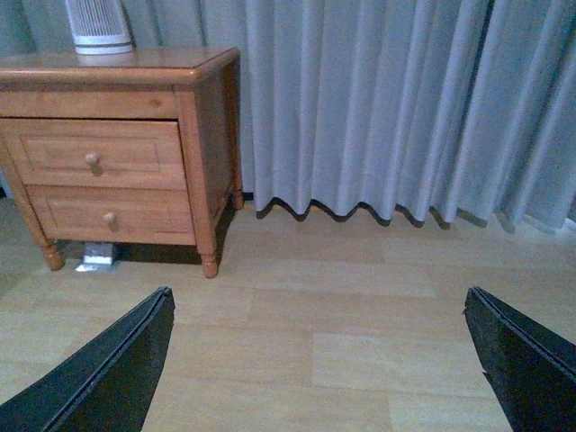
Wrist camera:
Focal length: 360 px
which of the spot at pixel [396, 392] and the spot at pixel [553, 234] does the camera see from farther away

spot at pixel [553, 234]

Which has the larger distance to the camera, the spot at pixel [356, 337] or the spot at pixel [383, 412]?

spot at pixel [356, 337]

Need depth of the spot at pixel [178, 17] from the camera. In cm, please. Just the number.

86.8

